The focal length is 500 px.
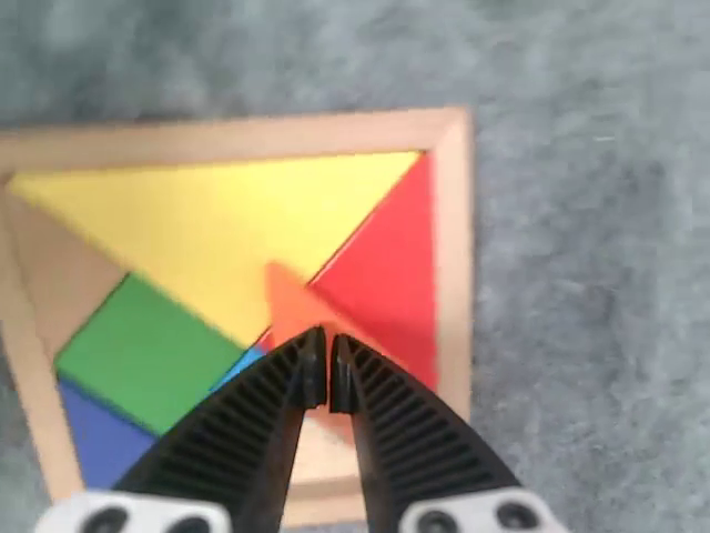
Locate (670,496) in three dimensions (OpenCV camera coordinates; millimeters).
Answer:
(108, 82, 178)

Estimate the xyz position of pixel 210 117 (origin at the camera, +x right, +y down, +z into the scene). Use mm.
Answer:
(-39, -38, 126)

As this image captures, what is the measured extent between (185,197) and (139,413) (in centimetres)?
6.1

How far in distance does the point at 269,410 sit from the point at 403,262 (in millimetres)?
53

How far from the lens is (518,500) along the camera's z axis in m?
0.08

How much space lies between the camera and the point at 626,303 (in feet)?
0.51

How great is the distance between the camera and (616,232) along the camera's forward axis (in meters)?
0.15

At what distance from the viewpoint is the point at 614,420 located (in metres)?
0.17

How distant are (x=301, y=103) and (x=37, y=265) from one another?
3.00 inches

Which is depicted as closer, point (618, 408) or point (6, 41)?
point (6, 41)

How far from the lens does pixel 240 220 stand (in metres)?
0.12

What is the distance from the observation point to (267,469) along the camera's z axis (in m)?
0.09

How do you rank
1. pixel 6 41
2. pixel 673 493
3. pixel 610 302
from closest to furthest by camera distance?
pixel 6 41, pixel 610 302, pixel 673 493

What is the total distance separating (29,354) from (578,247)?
0.499ft

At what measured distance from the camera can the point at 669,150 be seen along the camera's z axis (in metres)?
0.14

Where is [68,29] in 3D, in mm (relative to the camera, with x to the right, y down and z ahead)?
(-70, -56, 118)

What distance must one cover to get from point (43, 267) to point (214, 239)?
0.04 meters

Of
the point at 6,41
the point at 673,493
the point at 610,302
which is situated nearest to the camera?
the point at 6,41

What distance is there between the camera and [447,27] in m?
0.13

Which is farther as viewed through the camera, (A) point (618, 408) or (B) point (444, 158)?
(A) point (618, 408)

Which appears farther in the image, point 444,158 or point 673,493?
point 673,493

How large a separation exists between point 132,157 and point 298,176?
3.9cm

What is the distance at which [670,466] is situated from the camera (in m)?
0.17
